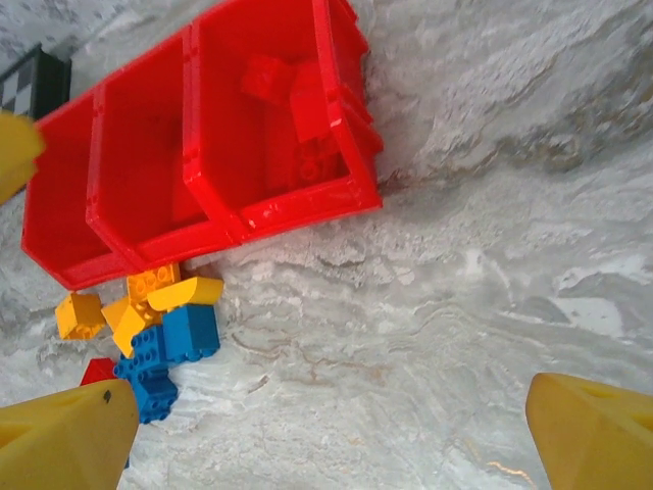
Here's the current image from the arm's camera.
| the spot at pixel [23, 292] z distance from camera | 53.3 cm |
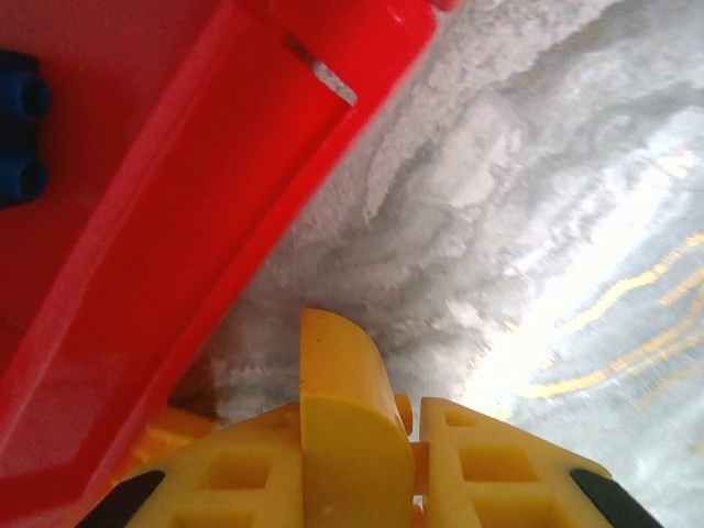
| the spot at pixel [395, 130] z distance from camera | 9.3 cm |
